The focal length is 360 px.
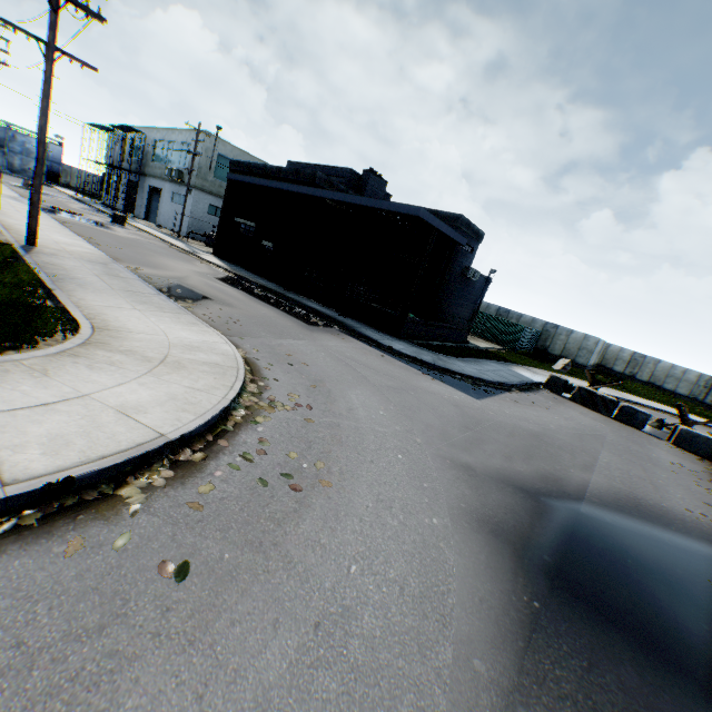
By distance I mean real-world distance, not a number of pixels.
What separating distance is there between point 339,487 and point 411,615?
6.11 ft

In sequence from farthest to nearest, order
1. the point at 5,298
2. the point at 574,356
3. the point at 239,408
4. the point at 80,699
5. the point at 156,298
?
the point at 574,356 > the point at 156,298 > the point at 5,298 > the point at 239,408 > the point at 80,699

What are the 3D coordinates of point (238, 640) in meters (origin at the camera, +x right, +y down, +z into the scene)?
(-0.91, 2.20, 2.76)

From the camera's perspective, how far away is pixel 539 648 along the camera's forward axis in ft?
11.6

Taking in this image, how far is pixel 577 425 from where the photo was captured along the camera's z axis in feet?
43.2

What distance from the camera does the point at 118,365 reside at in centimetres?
593

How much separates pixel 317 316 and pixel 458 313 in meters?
11.5

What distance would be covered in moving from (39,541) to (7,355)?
11.8 ft

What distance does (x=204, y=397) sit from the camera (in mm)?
5812

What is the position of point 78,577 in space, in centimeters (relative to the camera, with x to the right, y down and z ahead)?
(-220, 176, 282)

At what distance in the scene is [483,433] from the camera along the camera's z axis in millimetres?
9062

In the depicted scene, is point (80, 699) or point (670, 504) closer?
point (80, 699)

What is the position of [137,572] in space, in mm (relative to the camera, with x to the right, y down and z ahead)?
(-1845, 1826, 3004)

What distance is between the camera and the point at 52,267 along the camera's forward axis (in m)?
10.3

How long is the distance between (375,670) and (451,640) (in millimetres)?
872

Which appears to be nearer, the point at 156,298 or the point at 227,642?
the point at 227,642

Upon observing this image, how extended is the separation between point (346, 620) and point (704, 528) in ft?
29.5

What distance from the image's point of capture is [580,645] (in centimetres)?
373

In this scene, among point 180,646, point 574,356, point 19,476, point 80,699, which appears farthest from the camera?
point 574,356

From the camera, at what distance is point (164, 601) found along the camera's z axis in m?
2.85

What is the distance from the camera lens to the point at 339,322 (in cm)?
1705

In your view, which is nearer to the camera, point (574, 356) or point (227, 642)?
point (227, 642)

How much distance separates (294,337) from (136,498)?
881 cm
